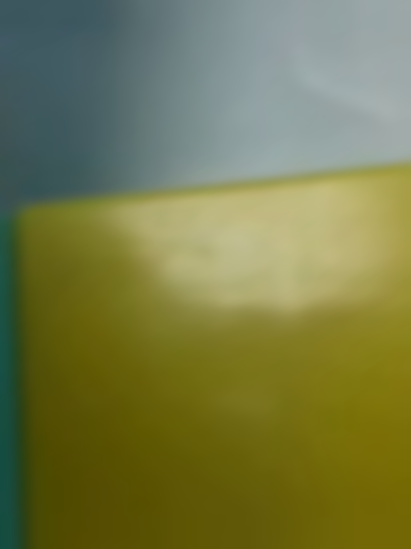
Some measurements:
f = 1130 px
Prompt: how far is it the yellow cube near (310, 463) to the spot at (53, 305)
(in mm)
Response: About 23 mm

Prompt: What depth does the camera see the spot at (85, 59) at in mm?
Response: About 117 mm

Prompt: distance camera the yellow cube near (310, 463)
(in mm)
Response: About 85 mm

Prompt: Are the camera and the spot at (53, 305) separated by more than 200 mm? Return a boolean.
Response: False

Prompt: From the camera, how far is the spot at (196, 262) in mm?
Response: About 88 mm

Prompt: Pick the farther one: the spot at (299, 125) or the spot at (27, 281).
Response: The spot at (299, 125)

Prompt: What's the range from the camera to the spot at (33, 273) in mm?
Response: About 89 mm

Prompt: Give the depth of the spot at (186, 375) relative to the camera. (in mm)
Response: About 87 mm

